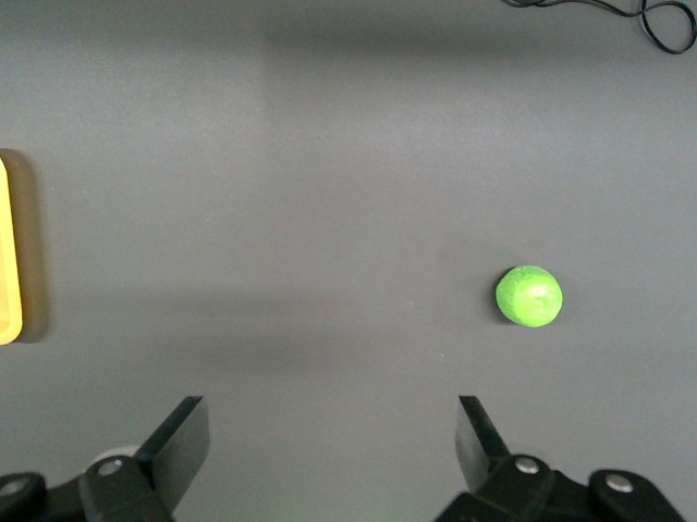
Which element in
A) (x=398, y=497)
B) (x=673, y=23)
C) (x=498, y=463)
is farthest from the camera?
(x=398, y=497)

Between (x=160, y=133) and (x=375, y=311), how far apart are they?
36.3 cm

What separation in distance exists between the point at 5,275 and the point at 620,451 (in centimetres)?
88.7

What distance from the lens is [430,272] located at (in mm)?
561

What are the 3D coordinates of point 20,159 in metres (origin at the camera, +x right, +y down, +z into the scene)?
(-0.432, -0.135, 0.545)

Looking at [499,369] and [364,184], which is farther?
[499,369]

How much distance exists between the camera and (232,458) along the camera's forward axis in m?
0.615

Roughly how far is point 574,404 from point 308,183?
480 millimetres

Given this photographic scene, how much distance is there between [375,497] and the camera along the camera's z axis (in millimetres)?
622

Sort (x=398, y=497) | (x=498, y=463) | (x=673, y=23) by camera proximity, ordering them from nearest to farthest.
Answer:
(x=498, y=463)
(x=673, y=23)
(x=398, y=497)

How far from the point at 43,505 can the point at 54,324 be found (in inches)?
23.44

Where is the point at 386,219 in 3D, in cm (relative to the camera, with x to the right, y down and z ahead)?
(4.5, -5.7, 55.0)

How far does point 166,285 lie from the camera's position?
0.571m

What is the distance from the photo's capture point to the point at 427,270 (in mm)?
560

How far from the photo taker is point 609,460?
23.80 inches

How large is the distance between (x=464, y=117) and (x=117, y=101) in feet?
1.443

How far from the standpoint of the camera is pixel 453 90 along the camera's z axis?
0.521 m

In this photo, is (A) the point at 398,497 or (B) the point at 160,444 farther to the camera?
(A) the point at 398,497

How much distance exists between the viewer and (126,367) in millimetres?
593

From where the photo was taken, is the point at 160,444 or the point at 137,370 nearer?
the point at 160,444

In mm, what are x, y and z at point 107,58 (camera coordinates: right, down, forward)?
(-305, -256, 522)

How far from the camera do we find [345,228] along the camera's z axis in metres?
0.553

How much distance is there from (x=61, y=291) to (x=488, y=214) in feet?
1.926
